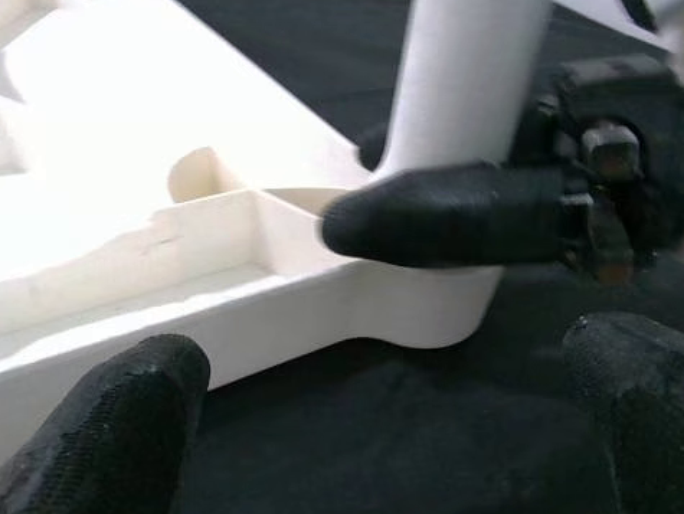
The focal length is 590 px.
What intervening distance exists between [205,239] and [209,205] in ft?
0.049

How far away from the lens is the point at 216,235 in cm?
20.8

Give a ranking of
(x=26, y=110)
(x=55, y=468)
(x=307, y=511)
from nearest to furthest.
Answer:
(x=55, y=468) < (x=307, y=511) < (x=26, y=110)

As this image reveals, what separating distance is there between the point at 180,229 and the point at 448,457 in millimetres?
117

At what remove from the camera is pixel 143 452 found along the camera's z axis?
7.3 cm

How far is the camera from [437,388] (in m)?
0.211

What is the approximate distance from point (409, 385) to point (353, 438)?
0.103 feet

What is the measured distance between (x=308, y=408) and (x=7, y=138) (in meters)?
0.182

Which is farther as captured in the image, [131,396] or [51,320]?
[51,320]

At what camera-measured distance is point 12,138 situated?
0.853 feet

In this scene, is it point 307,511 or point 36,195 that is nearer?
point 307,511

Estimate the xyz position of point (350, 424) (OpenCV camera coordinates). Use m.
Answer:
(0.003, 0.056, 0.194)

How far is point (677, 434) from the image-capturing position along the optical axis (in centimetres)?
7.1

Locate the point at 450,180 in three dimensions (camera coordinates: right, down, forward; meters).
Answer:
(0.031, -0.021, 0.168)

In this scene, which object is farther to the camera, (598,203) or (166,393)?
(598,203)

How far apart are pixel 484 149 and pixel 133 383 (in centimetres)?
12.9

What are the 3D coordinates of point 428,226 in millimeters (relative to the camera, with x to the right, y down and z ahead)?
(25, -8, 168)

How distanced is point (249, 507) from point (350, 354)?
2.73 inches

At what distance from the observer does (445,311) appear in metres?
0.205

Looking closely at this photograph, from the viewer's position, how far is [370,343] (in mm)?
224

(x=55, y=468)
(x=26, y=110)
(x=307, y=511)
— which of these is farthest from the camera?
(x=26, y=110)

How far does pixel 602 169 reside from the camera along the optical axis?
166 millimetres

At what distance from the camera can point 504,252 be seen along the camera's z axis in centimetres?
17.2
